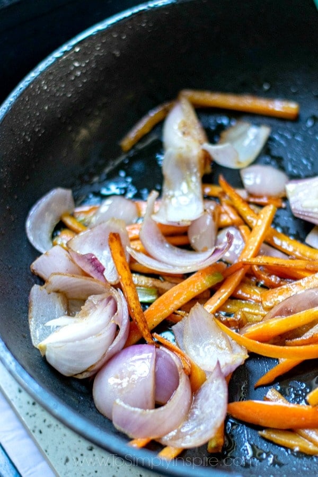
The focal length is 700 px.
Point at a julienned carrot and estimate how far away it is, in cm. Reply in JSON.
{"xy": [243, 103], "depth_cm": 31.4}
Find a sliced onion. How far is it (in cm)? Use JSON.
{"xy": [182, 166], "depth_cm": 28.7}
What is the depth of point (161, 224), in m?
0.269
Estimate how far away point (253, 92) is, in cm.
31.9
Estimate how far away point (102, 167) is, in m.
0.302
